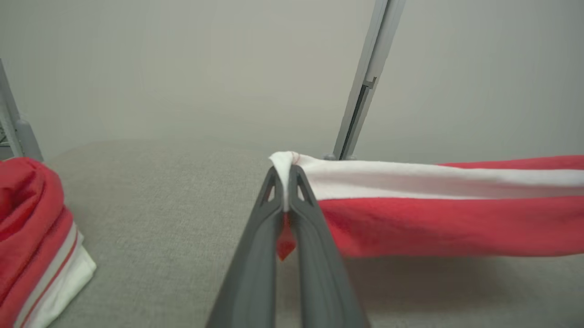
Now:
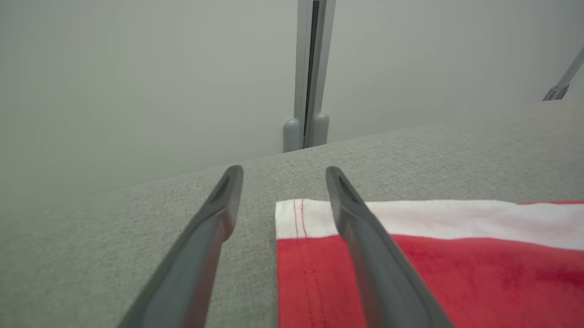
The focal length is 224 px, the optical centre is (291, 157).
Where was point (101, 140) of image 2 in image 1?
[221, 129]
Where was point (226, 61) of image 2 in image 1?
[302, 105]
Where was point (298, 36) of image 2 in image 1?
[346, 102]
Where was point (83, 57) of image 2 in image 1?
[235, 85]
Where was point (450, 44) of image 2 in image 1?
[453, 129]
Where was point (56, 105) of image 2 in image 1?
[211, 104]
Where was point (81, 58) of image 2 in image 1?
[234, 86]
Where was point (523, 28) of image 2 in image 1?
[518, 131]
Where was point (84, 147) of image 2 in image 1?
[211, 130]
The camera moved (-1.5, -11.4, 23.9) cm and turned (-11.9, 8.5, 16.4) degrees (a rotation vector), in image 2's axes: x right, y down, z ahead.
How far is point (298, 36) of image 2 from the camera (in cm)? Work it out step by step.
In image 1: (346, 102)
Lens distortion: small
Corrected for the turn = (346, 102) rotated by (11.9, -8.5, -16.4) degrees = (290, 42)
Disparity in x = 290 - 298 = -8 px, too small to triangulate
Depth ≈ 39.1 cm
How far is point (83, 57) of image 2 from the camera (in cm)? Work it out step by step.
In image 1: (235, 85)
Lens distortion: too large to triangulate
Depth ≈ 30.3 cm
